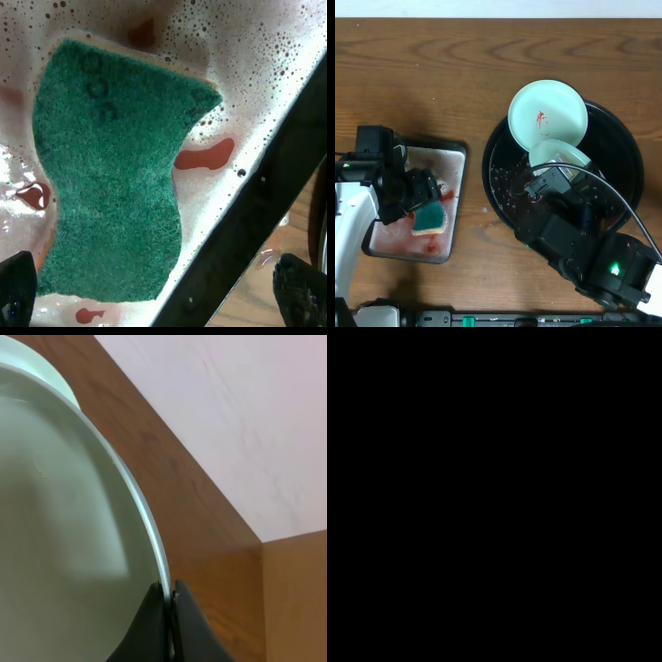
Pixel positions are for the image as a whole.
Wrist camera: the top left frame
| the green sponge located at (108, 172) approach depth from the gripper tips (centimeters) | 3.7 |
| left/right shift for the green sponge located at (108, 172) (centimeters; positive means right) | -1.8 |
